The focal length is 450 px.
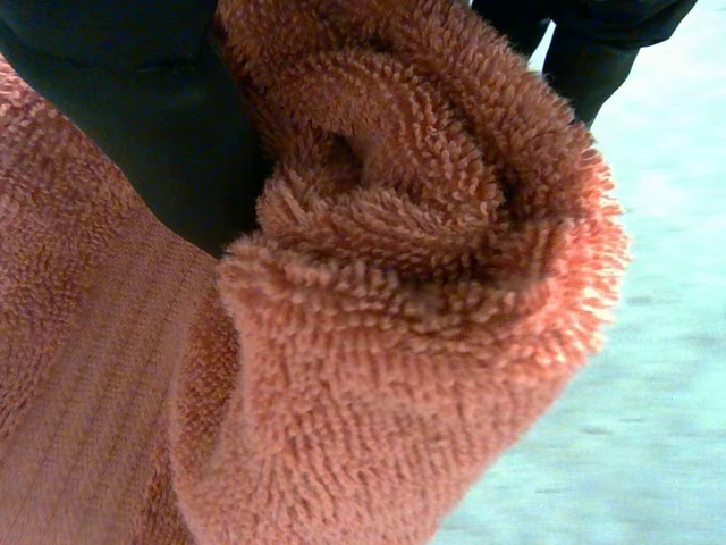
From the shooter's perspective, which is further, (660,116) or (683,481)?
(660,116)

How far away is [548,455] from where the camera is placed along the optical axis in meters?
0.435

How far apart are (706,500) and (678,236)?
0.275m

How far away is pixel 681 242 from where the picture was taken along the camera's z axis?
51.0cm

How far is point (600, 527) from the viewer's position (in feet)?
1.351

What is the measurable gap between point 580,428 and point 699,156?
1.238ft

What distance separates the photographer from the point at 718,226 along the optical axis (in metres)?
0.514

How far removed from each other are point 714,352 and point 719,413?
0.062 meters

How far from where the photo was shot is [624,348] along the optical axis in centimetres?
46.9

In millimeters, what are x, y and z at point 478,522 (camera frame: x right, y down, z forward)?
(112, 239, 417)

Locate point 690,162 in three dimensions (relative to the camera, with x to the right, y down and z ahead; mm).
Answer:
(409, -131, 547)

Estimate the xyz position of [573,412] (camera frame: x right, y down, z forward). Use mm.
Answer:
(217, 145, 449)

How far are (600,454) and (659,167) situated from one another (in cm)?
35.4

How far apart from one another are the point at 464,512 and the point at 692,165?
492mm

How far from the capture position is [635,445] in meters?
0.435

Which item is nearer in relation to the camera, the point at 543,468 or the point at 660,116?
the point at 543,468

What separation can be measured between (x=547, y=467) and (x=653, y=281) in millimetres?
240

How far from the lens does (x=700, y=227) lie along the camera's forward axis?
20.28 inches

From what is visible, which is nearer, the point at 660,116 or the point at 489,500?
the point at 489,500

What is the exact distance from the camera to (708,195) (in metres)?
0.529

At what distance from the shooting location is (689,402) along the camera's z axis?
0.447 metres
